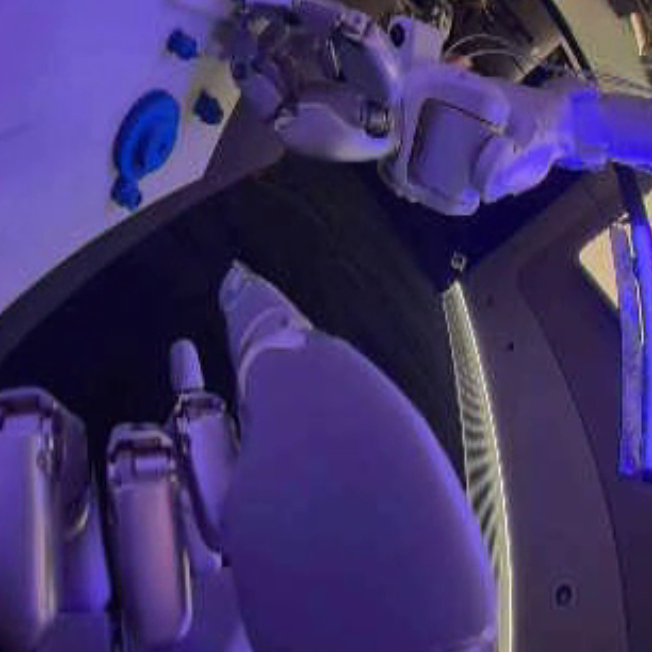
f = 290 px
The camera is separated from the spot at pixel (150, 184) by 0.24 meters.
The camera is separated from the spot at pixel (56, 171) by 0.12 meters.
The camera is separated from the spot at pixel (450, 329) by 2.66 meters.
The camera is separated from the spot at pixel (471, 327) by 2.45 meters.
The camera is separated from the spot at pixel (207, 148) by 0.32 meters.
